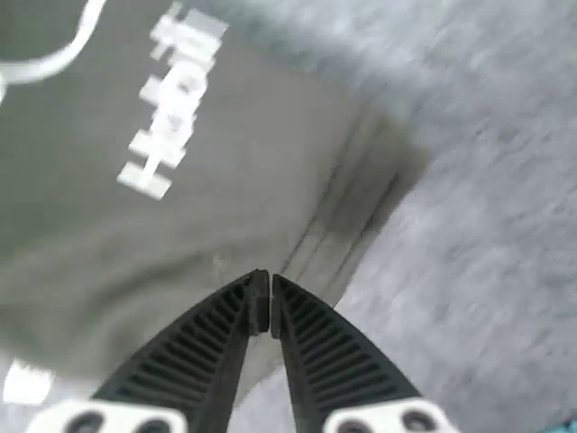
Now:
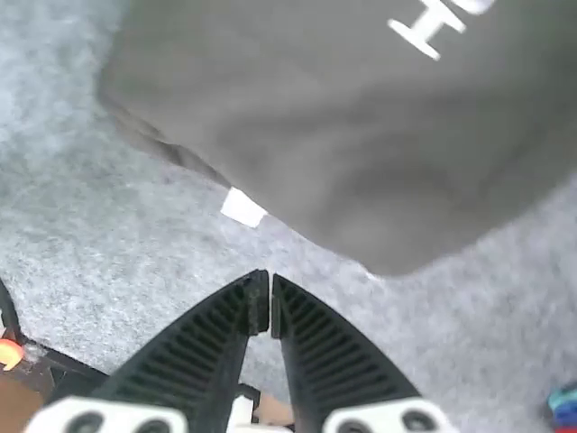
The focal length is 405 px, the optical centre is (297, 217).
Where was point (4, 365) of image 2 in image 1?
out of view
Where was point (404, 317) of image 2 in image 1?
[285, 417]
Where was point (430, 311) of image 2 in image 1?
hidden
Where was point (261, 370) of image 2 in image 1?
out of view
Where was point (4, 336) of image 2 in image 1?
out of view
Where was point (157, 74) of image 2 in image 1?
out of view
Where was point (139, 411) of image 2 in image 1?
on the gripper
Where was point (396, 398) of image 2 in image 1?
on the gripper
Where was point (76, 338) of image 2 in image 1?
out of view
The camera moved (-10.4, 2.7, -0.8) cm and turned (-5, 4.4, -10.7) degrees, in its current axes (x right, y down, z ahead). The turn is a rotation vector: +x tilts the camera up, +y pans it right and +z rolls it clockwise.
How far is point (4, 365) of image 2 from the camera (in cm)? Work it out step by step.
Match in image 1: out of view, so can't triangulate
Depth ≈ 24.8 cm
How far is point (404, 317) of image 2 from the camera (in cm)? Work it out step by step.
Match in image 1: (285, 417)
Lens distortion: small
Corrected for the turn = (285, 417) rotated by (5, -4.4, 10.7) degrees = (222, 368)
Disparity in x = 222 - 404 = -182 px
Pixels from centre = 222 - 297 = -75 px
Depth = (focal length × move right - pixels from centre × move ahead) / disparity = (405 × (-10.4) - (-75) × (-0.8)) / (-182) = (-4212 - 60) / (-182) = -4272 / (-182) = 23.5 cm
